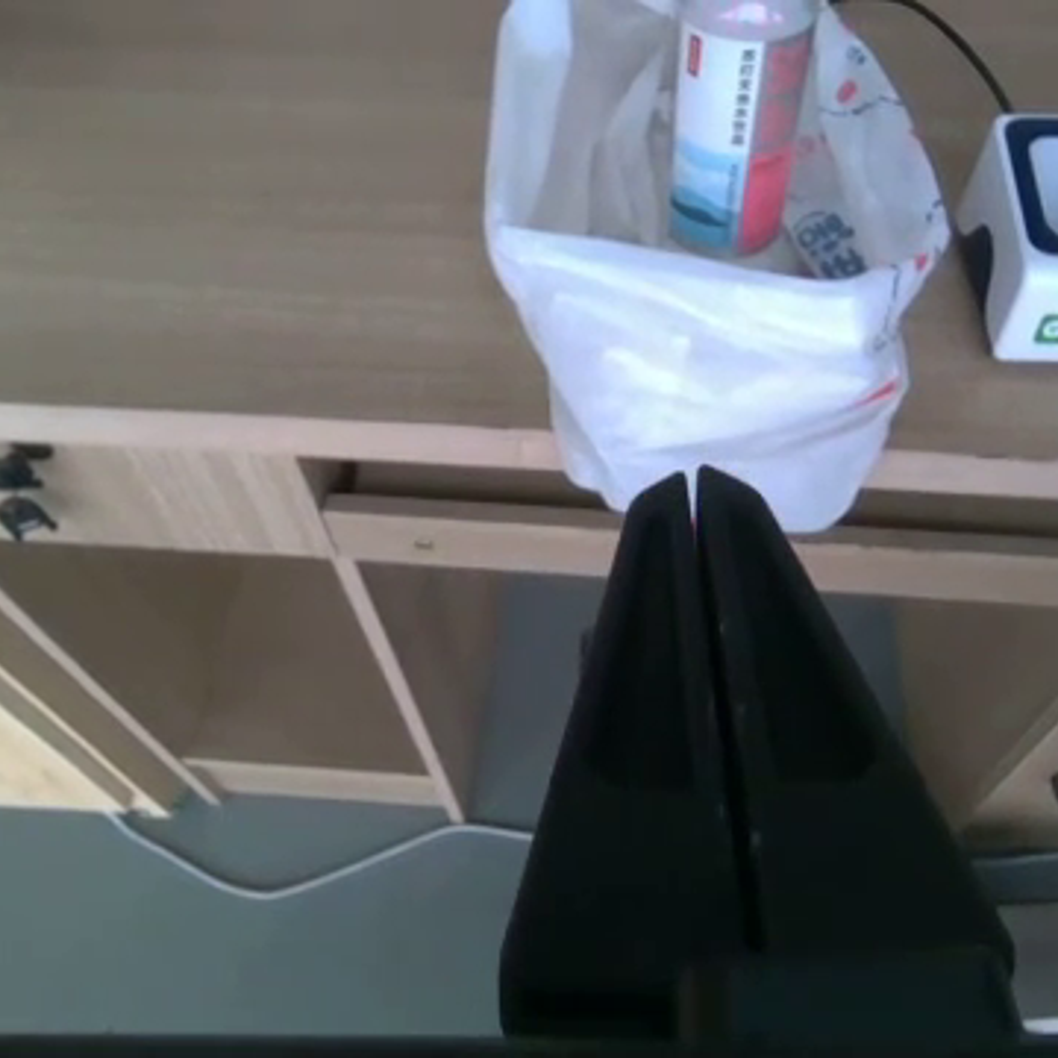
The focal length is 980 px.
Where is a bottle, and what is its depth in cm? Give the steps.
Location: (745, 57)
Opposite edges: (674, 123), (794, 130)
Apparent size = √((794 − 674)² + (130 − 123)²) = 120 px
Physical size ≈ 5.1 cm
Distance = focal length × physical size / apparent size = 980 × 5.1 / 120 = 41.6 cm
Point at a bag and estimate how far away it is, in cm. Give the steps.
Location: (724, 365)
Opposite edges: (491, 252), (925, 276)
Apparent size = √((925 − 491)² + (276 − 252)²) = 435 px
Physical size ≈ 17.5 cm
Distance = focal length × physical size / apparent size = 980 × 17.5 / 435 = 39.4 cm
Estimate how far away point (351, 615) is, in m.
1.07
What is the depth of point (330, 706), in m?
1.02
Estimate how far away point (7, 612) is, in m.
0.72
